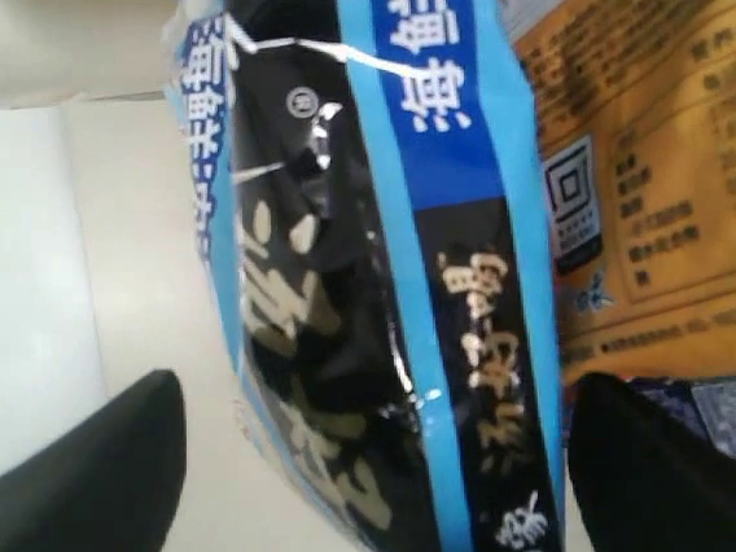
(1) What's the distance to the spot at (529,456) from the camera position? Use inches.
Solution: Somewhere near 3.4 in.
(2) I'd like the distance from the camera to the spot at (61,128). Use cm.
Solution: Its depth is about 85.7 cm.
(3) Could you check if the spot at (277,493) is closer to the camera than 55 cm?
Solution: Yes.
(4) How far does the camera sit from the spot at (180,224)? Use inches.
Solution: Estimated at 20.1 in.
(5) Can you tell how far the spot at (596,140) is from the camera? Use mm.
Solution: 100 mm or so.
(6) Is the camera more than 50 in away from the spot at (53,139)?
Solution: No.
